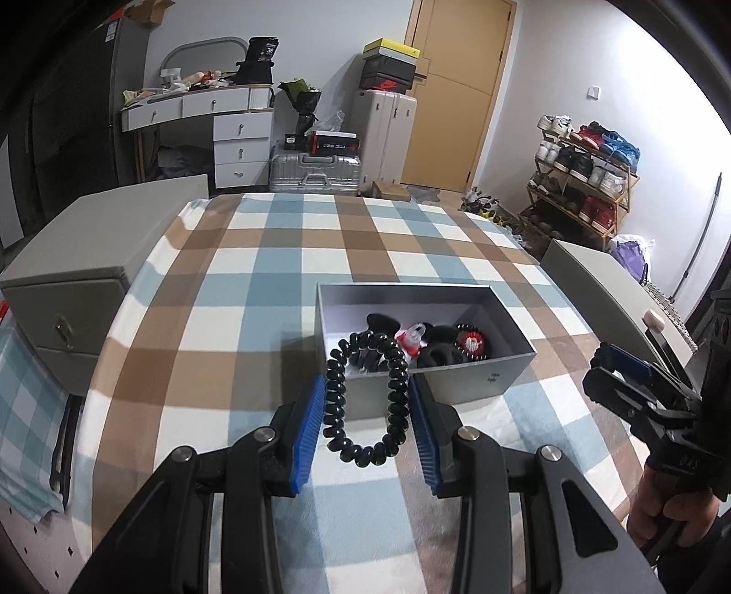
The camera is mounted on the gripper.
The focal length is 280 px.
Give me the depth of the spot at (158, 262). -> Close to 30.3 centimetres.
Give the 3D distance separating the spot at (275, 326) and the spot at (214, 139). -> Approximately 155.3 centimetres.
If I drew a straight line from the spot at (442, 168) to the spot at (237, 423), how long would it be? -> 251.0 centimetres
Based on this photo, what's the distance between the spot at (158, 262) and the spot at (167, 219)? -> roughly 8.8 centimetres
